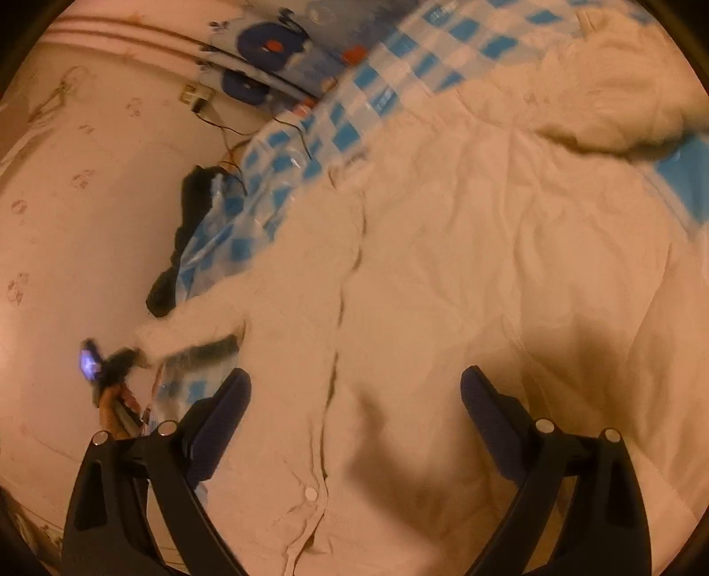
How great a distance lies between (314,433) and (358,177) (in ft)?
1.06

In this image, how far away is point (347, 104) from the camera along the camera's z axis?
0.48 metres

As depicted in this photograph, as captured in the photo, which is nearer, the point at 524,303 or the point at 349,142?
the point at 524,303

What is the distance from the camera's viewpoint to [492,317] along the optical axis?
0.14m

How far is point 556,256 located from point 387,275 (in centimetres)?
13.7

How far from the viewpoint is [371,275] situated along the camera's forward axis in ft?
0.80

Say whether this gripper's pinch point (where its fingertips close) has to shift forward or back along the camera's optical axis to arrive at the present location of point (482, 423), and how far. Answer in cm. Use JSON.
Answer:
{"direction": "back", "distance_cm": 4.2}

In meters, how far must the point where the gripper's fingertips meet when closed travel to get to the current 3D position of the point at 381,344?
0.07

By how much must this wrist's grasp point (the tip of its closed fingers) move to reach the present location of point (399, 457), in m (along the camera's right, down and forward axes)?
(0.026, 0.064, 0.018)

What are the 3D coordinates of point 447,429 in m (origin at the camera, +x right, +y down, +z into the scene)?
(0.051, 0.073, 0.133)

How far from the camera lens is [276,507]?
20.4 cm

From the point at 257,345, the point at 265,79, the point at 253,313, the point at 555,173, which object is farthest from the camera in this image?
the point at 265,79

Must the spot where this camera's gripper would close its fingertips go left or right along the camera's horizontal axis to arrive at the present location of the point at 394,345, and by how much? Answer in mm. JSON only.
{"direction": "right", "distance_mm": 26}

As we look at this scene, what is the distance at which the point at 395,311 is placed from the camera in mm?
202

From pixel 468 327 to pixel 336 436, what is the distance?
0.13 metres

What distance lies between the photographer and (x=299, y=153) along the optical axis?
622 millimetres

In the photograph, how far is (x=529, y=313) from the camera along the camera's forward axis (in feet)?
0.39

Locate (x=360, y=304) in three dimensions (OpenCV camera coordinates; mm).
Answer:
(3, 7, 237)

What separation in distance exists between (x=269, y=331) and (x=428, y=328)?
25.6cm

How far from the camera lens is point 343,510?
15.6 centimetres

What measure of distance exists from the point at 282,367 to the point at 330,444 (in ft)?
0.41

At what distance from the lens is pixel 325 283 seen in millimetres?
301

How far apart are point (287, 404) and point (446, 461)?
0.18 m

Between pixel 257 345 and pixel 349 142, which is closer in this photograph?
pixel 257 345

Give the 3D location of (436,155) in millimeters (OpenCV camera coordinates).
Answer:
(79, -140, 235)

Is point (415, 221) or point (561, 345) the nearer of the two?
point (561, 345)

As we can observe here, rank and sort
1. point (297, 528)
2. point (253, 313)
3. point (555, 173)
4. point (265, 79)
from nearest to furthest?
point (555, 173) < point (297, 528) < point (253, 313) < point (265, 79)
